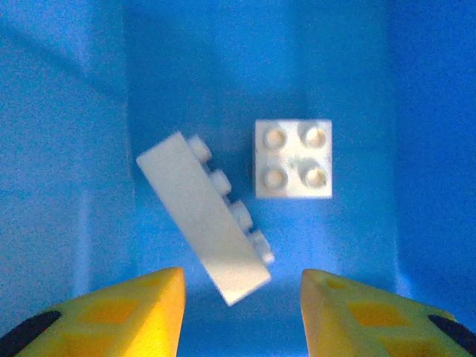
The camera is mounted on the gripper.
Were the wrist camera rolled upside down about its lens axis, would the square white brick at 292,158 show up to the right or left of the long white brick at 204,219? left
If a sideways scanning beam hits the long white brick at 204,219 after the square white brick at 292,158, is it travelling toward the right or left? left
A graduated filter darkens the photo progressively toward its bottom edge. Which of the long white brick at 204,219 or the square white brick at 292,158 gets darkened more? the long white brick
